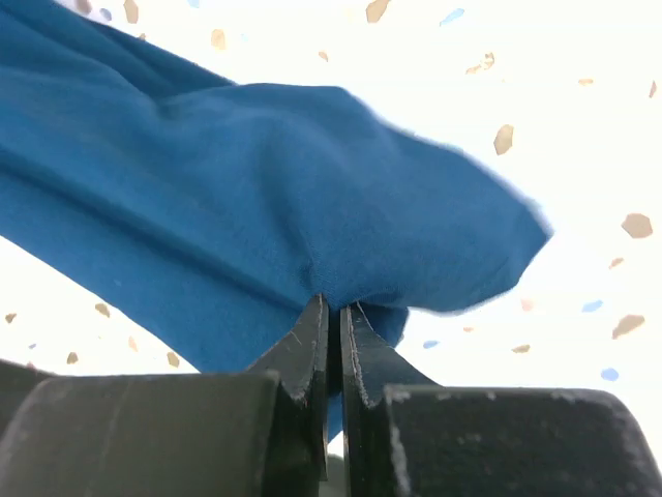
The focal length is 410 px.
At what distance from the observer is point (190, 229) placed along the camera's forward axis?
0.18 m

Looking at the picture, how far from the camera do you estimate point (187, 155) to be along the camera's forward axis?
195mm

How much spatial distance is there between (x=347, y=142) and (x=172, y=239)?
3.88 inches

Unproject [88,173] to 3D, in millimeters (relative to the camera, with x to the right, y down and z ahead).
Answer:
(-116, -38, 186)

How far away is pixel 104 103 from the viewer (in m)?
0.21

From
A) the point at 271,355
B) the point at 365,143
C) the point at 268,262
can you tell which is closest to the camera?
the point at 271,355

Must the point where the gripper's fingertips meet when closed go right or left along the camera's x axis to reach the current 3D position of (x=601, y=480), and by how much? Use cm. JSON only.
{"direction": "right", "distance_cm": 2.0}

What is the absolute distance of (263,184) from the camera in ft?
0.59

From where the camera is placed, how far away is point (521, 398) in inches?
1.28

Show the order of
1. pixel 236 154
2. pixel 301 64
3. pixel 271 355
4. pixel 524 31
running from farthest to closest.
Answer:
1. pixel 301 64
2. pixel 524 31
3. pixel 236 154
4. pixel 271 355

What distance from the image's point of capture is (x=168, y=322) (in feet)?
0.57

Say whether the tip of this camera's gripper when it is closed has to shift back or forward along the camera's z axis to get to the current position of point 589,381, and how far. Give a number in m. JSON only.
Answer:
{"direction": "back", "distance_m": 0.116}

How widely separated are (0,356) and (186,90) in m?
0.35

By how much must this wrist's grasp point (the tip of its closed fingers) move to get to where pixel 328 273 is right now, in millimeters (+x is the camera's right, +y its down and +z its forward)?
(-3, -11, 2)

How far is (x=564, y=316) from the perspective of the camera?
273 millimetres

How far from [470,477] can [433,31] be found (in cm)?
27.3

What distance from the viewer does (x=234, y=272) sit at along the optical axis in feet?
0.56

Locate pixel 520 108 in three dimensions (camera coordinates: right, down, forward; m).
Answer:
(0.112, -0.090, 0.249)

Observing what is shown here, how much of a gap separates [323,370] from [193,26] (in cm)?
28.5

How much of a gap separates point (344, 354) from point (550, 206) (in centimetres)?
22.1

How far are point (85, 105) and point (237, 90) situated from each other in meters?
0.08

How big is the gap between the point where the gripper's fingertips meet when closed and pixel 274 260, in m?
0.03

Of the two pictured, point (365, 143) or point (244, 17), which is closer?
point (365, 143)

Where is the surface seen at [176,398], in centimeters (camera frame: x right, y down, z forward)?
(-1.3, 1.2, 3.3)

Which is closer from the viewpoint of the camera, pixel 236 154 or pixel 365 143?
pixel 236 154

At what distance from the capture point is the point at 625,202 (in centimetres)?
24.8
